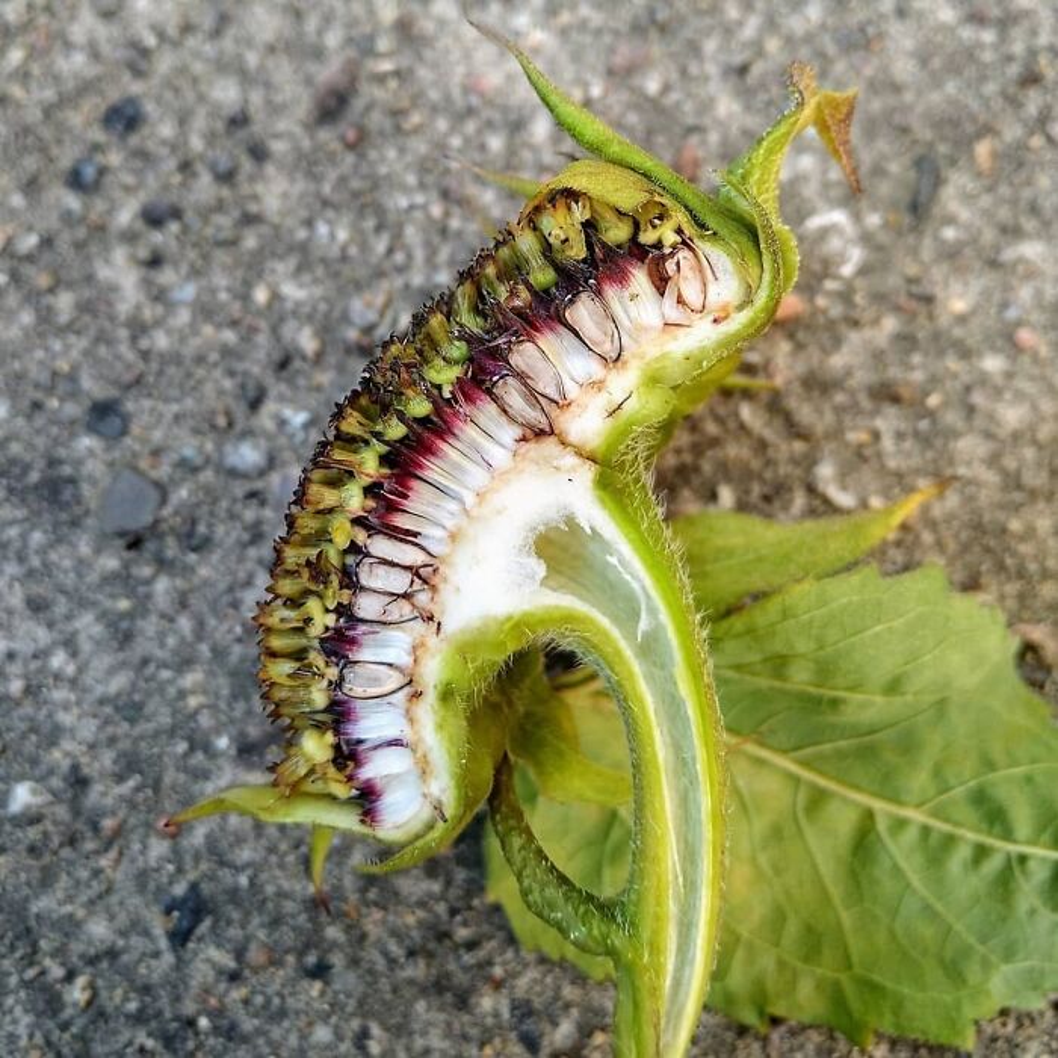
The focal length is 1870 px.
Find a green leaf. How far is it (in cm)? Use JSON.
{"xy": [779, 547], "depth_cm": 27.4}
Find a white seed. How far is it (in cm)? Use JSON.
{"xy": [454, 466], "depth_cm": 23.9}
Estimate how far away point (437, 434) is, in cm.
23.9
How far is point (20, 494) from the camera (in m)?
0.310
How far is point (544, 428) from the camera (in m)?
0.238
